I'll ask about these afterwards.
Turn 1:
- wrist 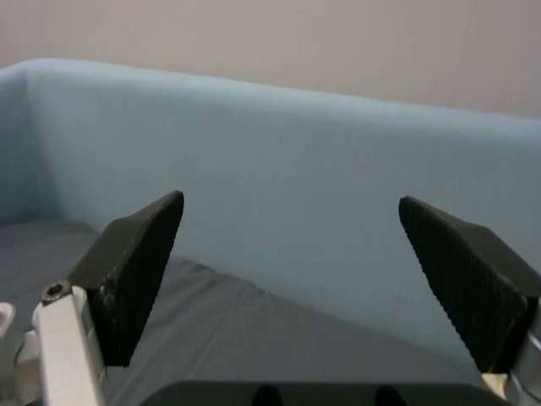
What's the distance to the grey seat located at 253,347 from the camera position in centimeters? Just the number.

47.5

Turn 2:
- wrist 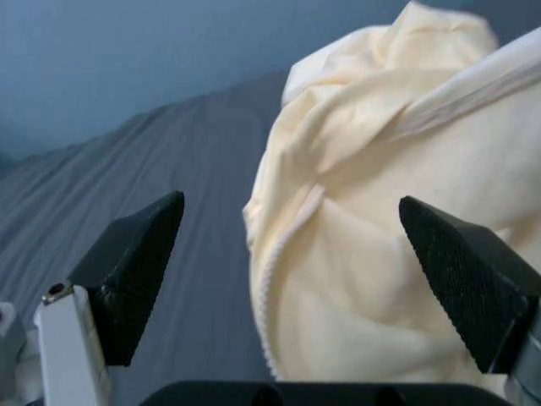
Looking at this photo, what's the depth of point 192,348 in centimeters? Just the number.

23.1

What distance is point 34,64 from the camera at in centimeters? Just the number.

63.2

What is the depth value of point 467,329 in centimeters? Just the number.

8.4

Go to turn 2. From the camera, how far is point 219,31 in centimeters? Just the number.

56.3

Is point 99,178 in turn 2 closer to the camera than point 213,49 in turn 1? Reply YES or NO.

YES

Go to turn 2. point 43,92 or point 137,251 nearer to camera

point 137,251

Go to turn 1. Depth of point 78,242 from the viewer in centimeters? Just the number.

69.1

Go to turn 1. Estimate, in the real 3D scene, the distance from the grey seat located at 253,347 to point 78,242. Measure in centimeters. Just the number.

51.9

